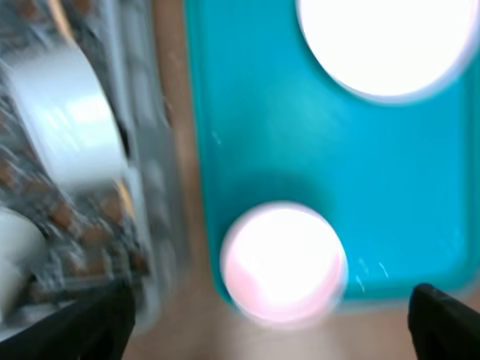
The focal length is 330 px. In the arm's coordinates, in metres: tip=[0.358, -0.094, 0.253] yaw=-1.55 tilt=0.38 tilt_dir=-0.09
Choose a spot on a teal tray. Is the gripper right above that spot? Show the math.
Teal tray: at (382, 164)
Spot straight below the gripper: (262, 192)
Error right in the picture: about 0.132 m
Error up in the picture: about 0.031 m
Picture right, in the arm's axes = (cos(yaw), sin(yaw)) = (cos(-1.55), sin(-1.55)) = (0.021, -1.000)
Picture up, in the arm's axes = (-sin(yaw), cos(yaw)) = (1.000, 0.021)
Move = error right * picture right + error up * picture up = 0.132 * (0.021, -1.000) + 0.031 * (1.000, 0.021) = (0.034, -0.131) m
Target = tip + move = (0.358, -0.094) + (0.034, -0.131) = (0.392, -0.225) m
Distance to move = sqrt(0.034^2 + (-0.131)^2) = 0.135 m
Lined up (within 0.02 m)? 0.135 >= 0.02, so no
